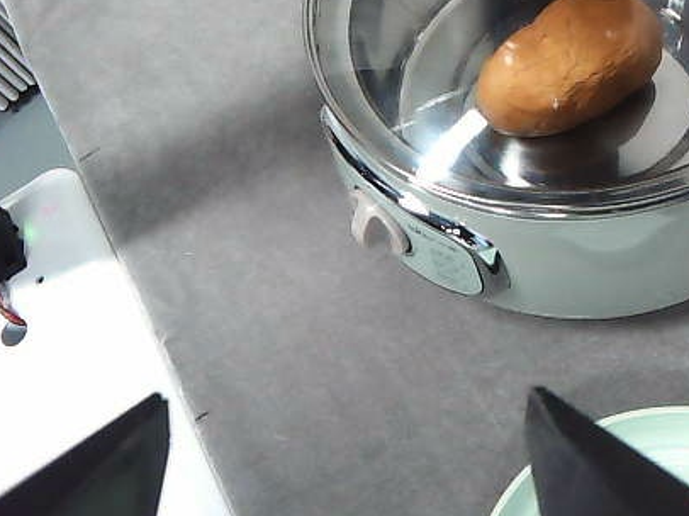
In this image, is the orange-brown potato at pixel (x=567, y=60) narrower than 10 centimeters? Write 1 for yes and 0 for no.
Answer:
1
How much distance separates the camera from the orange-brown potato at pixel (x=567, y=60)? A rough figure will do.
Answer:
Around 36 centimeters.
